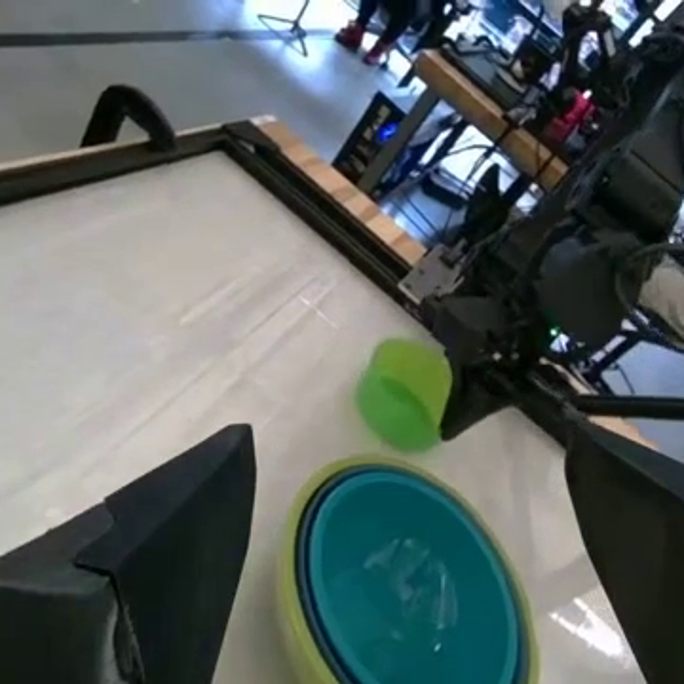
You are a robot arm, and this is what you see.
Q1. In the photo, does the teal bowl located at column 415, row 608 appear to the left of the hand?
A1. No

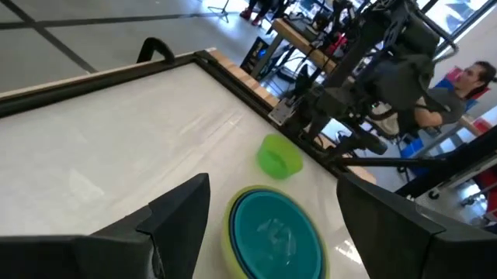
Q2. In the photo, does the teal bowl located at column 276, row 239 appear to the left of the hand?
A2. No

